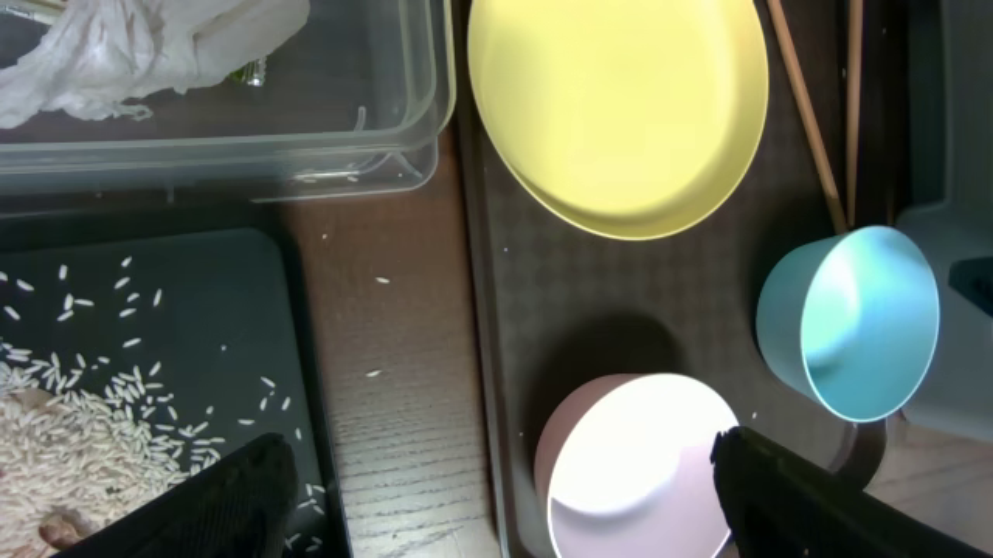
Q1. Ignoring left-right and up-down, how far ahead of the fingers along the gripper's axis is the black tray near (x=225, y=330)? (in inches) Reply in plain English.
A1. Counting only the direction the gripper points, the black tray near (x=225, y=330) is ahead of the jaw tips by 4.9 inches.

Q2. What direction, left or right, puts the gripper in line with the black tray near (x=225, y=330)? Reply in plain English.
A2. Compared with the jaws, the black tray near (x=225, y=330) is off to the left.

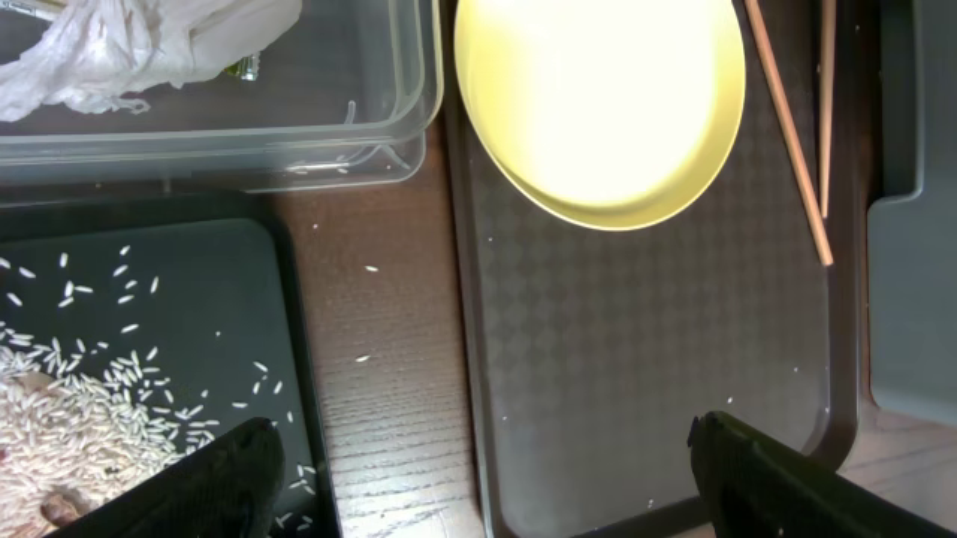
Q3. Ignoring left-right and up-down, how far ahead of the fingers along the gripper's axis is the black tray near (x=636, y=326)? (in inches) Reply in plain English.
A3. Counting only the direction the gripper points, the black tray near (x=636, y=326) is ahead of the jaw tips by 7.5 inches.

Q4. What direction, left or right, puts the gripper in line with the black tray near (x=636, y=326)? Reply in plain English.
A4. Compared with the jaws, the black tray near (x=636, y=326) is off to the right.

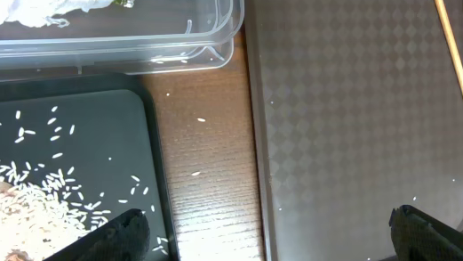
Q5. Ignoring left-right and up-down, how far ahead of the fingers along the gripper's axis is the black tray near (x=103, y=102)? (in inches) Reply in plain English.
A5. Counting only the direction the gripper points, the black tray near (x=103, y=102) is ahead of the jaw tips by 5.4 inches.

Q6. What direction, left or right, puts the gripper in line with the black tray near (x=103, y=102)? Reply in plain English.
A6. Compared with the jaws, the black tray near (x=103, y=102) is off to the left.

